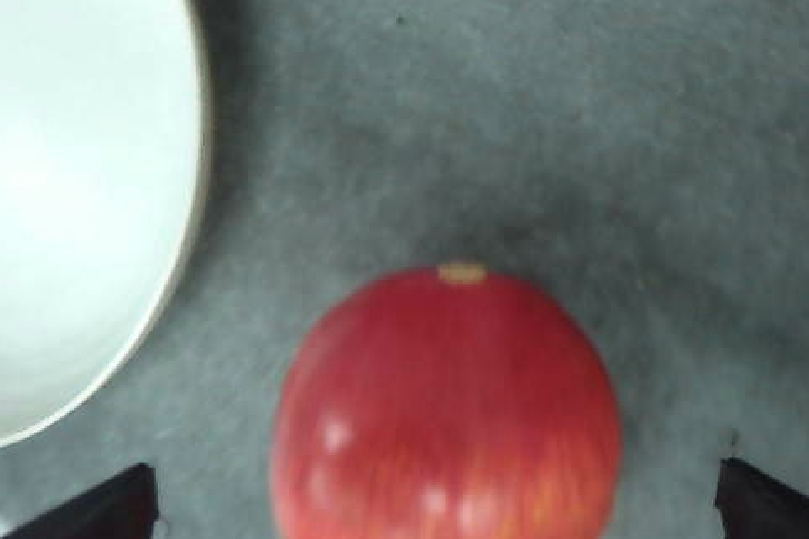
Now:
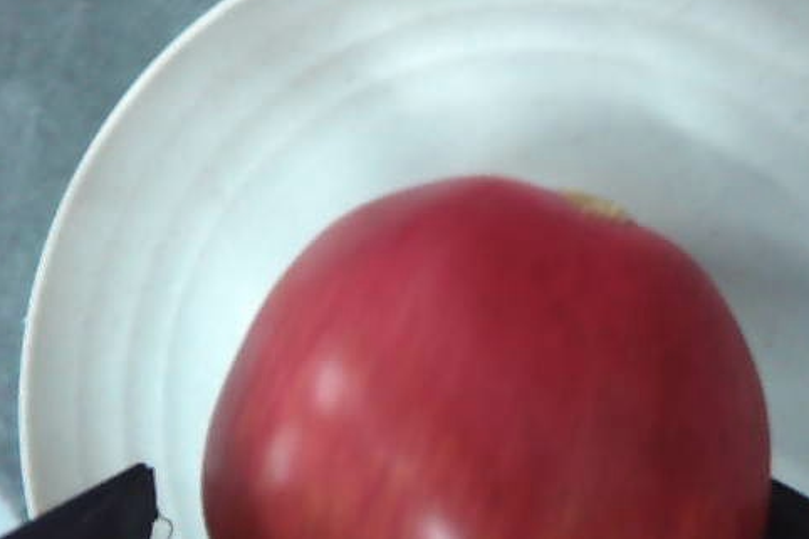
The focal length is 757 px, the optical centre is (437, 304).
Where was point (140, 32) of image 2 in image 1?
out of view
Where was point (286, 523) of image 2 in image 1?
moved
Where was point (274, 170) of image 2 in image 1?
out of view
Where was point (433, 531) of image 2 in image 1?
moved
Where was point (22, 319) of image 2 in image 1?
out of view
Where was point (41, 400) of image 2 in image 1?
out of view
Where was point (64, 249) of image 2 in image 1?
out of view
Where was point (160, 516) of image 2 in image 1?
on the gripper
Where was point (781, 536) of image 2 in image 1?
on the gripper
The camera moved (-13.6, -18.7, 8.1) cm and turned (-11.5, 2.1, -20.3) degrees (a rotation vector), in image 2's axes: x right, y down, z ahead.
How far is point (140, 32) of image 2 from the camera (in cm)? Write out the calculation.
Same point in image 1: out of view, so can't triangulate
Depth: about 16.9 cm
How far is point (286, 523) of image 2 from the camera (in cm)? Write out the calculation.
Same point in image 1: it moved, so can't triangulate
Depth: about 8.7 cm
